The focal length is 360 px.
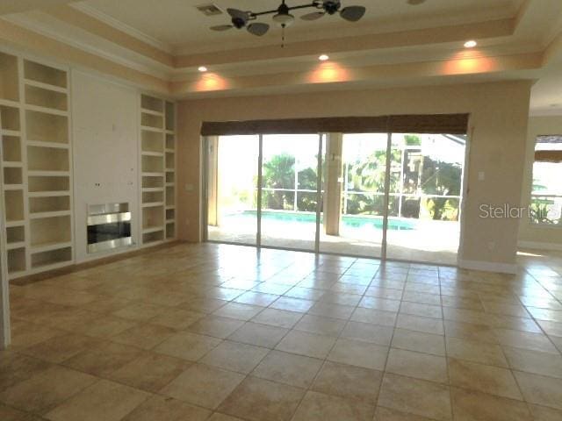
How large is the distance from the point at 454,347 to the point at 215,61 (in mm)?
5018

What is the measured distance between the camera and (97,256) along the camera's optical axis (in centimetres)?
570

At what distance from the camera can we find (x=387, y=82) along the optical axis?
539 centimetres

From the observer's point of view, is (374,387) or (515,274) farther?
(515,274)

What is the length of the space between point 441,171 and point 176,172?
4954mm

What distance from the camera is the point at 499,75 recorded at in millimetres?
4953

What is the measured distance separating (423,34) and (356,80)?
1047 mm

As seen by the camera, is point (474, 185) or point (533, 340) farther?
point (474, 185)

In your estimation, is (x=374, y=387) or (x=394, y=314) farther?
(x=394, y=314)

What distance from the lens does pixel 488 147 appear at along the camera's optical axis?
17.8 ft

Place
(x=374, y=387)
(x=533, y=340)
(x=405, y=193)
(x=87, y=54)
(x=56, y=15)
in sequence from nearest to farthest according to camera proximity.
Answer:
(x=374, y=387) < (x=533, y=340) < (x=56, y=15) < (x=87, y=54) < (x=405, y=193)

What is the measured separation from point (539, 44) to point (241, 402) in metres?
5.26

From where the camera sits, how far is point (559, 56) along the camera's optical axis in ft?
13.7

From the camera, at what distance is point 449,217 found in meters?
6.14

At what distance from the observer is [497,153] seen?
17.7 feet

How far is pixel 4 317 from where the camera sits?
2.75m

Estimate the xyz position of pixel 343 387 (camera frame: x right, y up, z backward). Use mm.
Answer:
(410, -1156, -2371)

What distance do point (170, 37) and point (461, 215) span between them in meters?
5.20

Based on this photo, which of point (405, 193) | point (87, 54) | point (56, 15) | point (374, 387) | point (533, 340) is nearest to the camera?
point (374, 387)

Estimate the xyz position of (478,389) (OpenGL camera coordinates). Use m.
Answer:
(1.29, -1.18, -2.38)

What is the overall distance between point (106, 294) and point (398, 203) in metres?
4.65

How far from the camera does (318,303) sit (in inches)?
155

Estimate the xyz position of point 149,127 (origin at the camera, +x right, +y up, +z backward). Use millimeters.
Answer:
(-2380, 1505, -6578)
